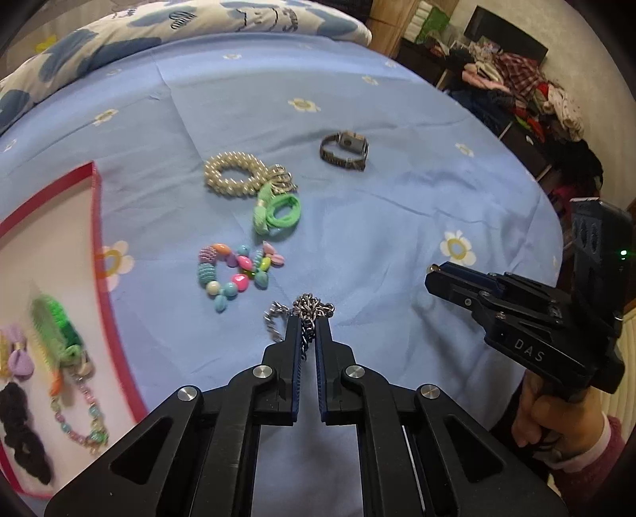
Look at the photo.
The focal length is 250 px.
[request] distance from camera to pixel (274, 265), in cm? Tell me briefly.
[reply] From the viewpoint of this photo, pixel (274, 265) is 18.1 cm away.
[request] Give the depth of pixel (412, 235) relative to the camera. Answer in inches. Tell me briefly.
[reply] Pixel (412, 235) appears at a camera distance of 8.8 in.
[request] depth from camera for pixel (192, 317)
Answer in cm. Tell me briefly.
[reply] Pixel (192, 317) appears at a camera distance of 14.8 cm.
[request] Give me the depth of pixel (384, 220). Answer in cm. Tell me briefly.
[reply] Pixel (384, 220) has a depth from the camera of 22.7 cm.
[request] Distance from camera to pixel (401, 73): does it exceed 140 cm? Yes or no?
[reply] No
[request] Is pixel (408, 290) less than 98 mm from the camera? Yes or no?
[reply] No
